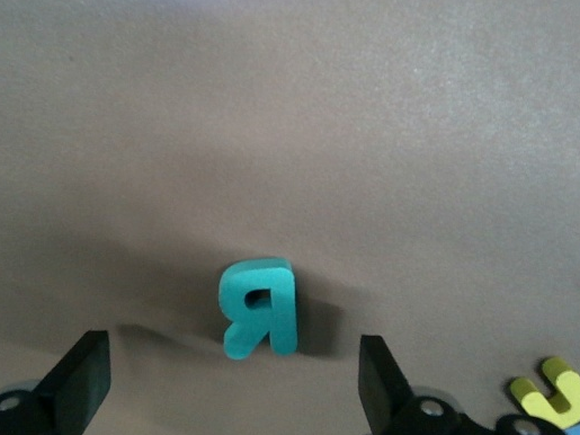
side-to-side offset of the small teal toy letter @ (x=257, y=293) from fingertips 0.9 cm right
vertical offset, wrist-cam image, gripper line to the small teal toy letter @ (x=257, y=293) 3.0 cm up
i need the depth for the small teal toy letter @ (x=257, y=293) 14.6 cm
